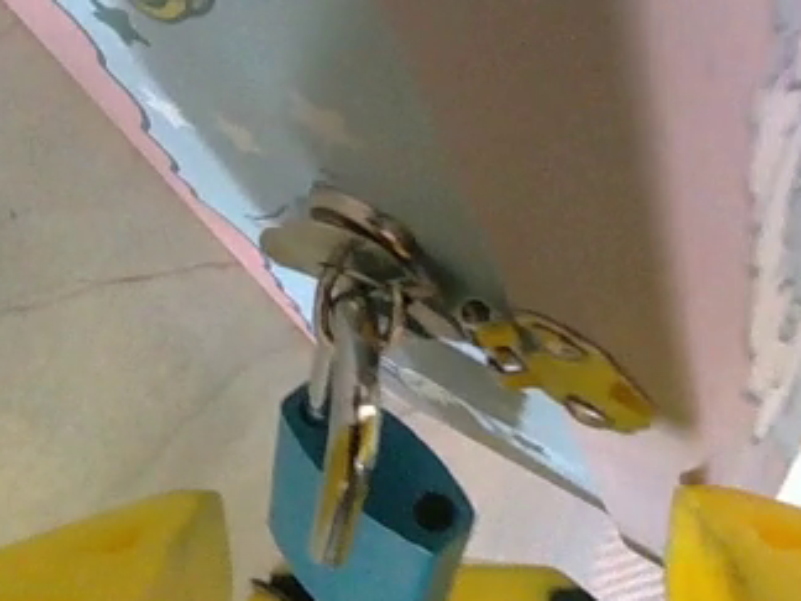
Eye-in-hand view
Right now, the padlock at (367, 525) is 0.015 metres from the gripper tips.
